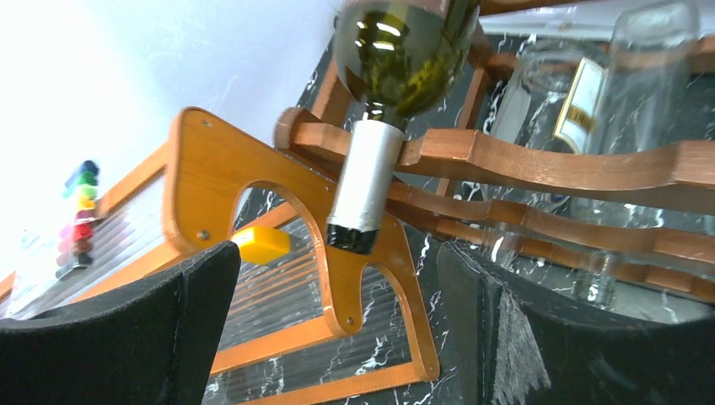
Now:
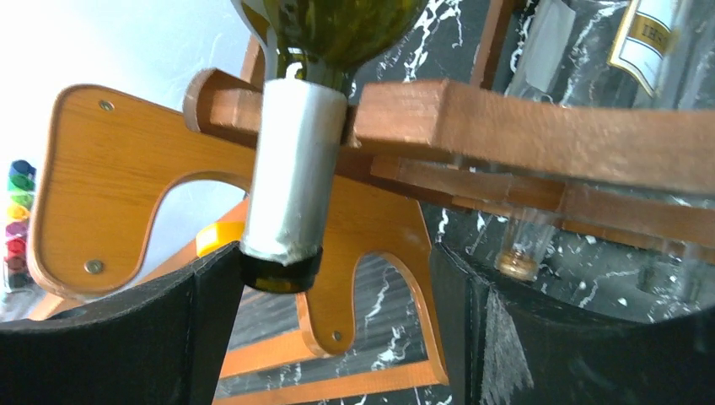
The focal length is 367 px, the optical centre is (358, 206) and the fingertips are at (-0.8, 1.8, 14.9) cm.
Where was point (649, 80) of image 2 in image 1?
[579, 149]
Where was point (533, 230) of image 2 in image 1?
[499, 254]
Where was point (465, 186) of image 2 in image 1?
[456, 210]
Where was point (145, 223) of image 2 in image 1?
[230, 210]
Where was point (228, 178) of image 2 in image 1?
[274, 188]
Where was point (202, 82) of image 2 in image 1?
[295, 115]
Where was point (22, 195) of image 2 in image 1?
[90, 188]
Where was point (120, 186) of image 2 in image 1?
[217, 182]
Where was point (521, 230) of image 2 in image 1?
[490, 253]
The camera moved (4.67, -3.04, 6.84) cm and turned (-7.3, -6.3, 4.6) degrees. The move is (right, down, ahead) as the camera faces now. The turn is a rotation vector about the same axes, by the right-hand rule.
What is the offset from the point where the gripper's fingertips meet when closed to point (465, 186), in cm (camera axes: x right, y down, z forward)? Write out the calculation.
In image 1: (456, 210)
Lens distortion: small
Without the rotation = (456, 210) rotated by (7.3, 6.3, -4.6) degrees = (500, 152)
Parallax in x = 500 - 465 = 35 px
Pixels from centre = 500 - 358 = 142 px
Depth = (focal length × move right - pixels from centre × move ahead) / parallax = (367 × 4.67 - 142 × 6.84) / 35 = (1713.89 - 971.28) / 35 = 742.61 / 35 = 21.2 cm
Right of the camera = (x - centre x) × depth / focal length = (465 - 358) × 21.2 / 367 = 6.2 cm
Down from the camera = (y - centre y) × depth / focal length = (186 - 206) × 21.2 / 367 = -1.2 cm
Offset = (right, down, depth) - fingertips = (6.2, -1.2, 21.2) - (-0.8, 1.8, 14.9) = (7.0, -3.0, 6.3) cm
If I closed now, would that point be between the fingertips? no
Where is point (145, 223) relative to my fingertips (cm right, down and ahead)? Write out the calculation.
In image 1: (230, 210)
Lens distortion: small
Without the rotation = (230, 210) rotated by (7.3, 6.3, -4.6) degrees = (272, 172)
Parallax in x = 272 - 145 = 127 px
Pixels from centre = 272 - 358 = -86 px
Depth = (focal length × move right - pixels from centre × move ahead) / parallax = (367 × 4.67 - (-86) × 6.84) / 127 = (1713.89 - (-588.24)) / 127 = 2302.13 / 127 = 18.1 cm
Right of the camera = (x - centre x) × depth / focal length = (145 - 358) × 18.1 / 367 = -10.5 cm
Down from the camera = (y - centre y) × depth / focal length = (223 - 206) × 18.1 / 367 = 0.8 cm
Offset = (right, down, depth) - fingertips = (-10.5, 0.8, 18.1) - (-0.8, 1.8, 14.9) = (-9.7, -1.0, 3.2) cm
If I closed now, would that point be between the fingertips? no
